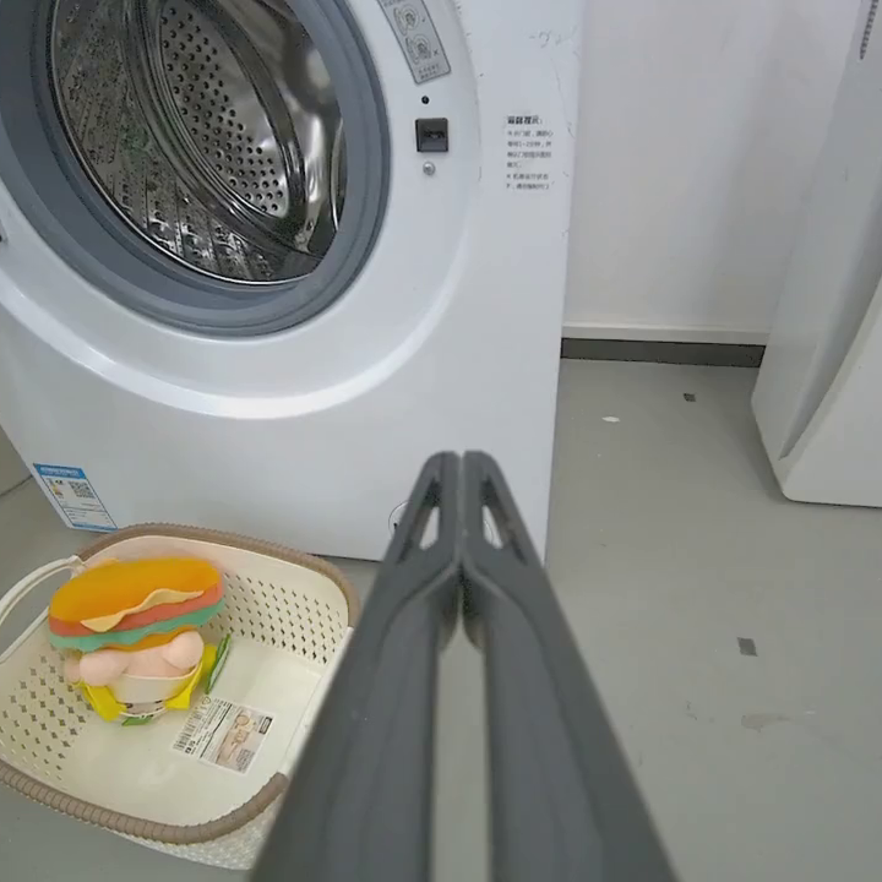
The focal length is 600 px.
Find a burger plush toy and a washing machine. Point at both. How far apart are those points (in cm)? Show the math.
Burger plush toy: pixel (134, 608), depth: about 51.6 cm
Washing machine: pixel (210, 203), depth: about 82.6 cm
Offset in the image plane: about 47.0 cm
Depth offset = 82.6 - 51.6 = 31.0 cm
Distance = sqrt(offset in the image plane^2 + depth offset^2) = sqrt(47.0^2 + 31.0^2) = 56.3 cm
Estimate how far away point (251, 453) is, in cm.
62.0
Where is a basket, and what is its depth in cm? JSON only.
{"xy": [177, 782], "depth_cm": 53.9}
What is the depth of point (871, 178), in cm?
55.2
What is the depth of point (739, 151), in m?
0.81
